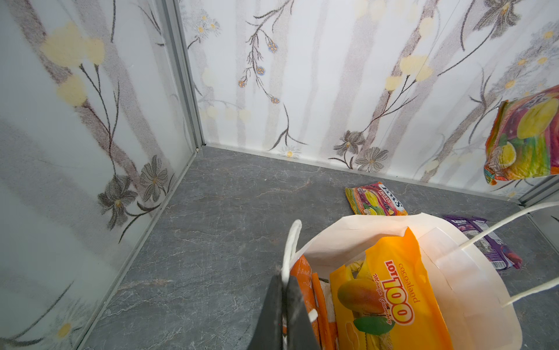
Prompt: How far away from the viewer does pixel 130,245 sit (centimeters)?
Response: It's about 40.7 centimeters away.

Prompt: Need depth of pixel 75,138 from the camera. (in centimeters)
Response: I'd estimate 27.8 centimeters.

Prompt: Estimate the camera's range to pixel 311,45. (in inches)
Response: Close to 17.8 inches.

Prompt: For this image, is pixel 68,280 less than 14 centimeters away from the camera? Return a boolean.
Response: False

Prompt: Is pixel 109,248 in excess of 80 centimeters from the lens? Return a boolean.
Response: False

